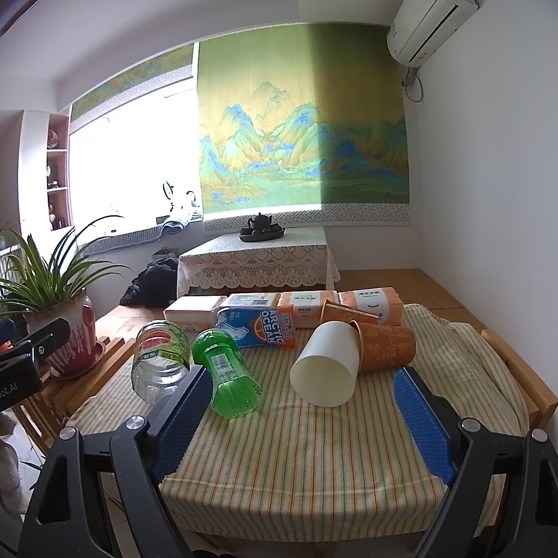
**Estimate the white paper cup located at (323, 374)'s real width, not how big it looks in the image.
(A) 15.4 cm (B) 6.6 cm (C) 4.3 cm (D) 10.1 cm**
B

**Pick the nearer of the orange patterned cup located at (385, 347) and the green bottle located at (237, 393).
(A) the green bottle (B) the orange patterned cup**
A

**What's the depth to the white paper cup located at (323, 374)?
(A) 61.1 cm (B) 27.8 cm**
B

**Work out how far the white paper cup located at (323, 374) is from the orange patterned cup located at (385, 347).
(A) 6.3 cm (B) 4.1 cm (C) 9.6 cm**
C

